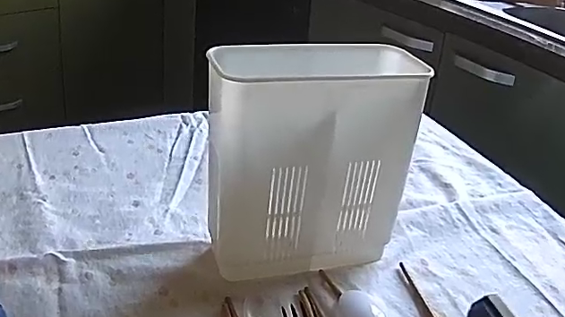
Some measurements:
Could a parallel gripper set to 20 centimeters close around the white bin? (Y/N)
Y
How long would a straight line from the white bin at (312,126) to the white spoon at (362,312) be?
roughly 12.8 centimeters
